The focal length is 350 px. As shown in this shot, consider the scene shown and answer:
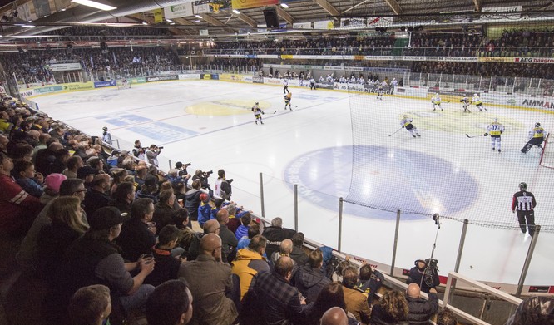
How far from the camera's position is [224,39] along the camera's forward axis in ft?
139

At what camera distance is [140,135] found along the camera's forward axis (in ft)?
56.3

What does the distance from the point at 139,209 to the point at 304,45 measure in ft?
121

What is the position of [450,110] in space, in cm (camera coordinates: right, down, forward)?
(1084, -323, 2132)

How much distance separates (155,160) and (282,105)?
14729 mm

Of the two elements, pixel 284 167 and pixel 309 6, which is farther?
pixel 309 6

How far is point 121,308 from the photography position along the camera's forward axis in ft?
8.98

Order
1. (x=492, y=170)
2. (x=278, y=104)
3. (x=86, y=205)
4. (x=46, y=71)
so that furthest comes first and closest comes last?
(x=46, y=71) > (x=278, y=104) > (x=492, y=170) > (x=86, y=205)

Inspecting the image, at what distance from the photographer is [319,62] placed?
117 feet

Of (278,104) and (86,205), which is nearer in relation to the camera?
(86,205)

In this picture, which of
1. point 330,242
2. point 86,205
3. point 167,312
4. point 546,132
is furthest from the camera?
point 546,132

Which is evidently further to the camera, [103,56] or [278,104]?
[103,56]

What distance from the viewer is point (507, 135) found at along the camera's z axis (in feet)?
52.2

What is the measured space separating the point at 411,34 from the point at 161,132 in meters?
22.0

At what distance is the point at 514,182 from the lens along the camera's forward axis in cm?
1057

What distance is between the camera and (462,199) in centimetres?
932

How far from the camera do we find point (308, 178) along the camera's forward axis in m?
10.9

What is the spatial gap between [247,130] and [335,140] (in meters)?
4.65

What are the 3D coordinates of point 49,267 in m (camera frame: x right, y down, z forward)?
(-1.80, 0.83, 2.78)

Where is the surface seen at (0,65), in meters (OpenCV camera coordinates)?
(-28.90, -10.20, 36.55)

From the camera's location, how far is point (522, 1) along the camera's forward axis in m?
18.5

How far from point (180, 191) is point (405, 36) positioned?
2771 cm

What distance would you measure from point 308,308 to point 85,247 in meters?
1.81
